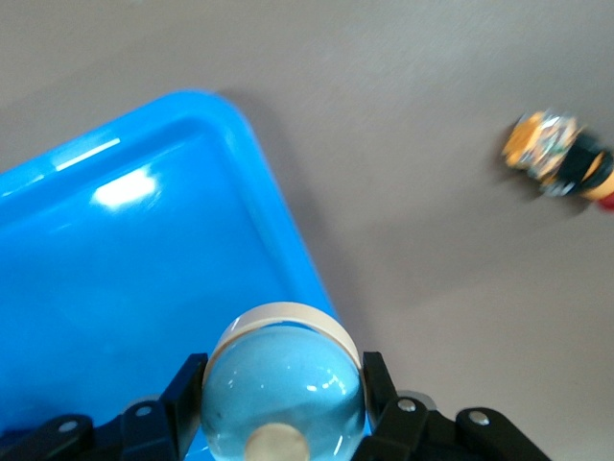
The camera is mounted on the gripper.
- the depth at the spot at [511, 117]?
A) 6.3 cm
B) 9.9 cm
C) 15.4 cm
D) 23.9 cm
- D
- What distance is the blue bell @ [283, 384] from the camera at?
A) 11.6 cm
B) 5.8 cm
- A
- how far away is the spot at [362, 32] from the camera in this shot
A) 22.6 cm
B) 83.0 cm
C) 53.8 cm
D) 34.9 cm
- A
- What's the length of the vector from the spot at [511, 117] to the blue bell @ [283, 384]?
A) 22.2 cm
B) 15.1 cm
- A
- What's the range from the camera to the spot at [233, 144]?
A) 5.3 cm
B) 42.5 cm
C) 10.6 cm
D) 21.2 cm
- D
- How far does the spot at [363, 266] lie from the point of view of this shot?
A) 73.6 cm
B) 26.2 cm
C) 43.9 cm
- B
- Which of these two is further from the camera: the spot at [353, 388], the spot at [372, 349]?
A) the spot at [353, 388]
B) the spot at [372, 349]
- B
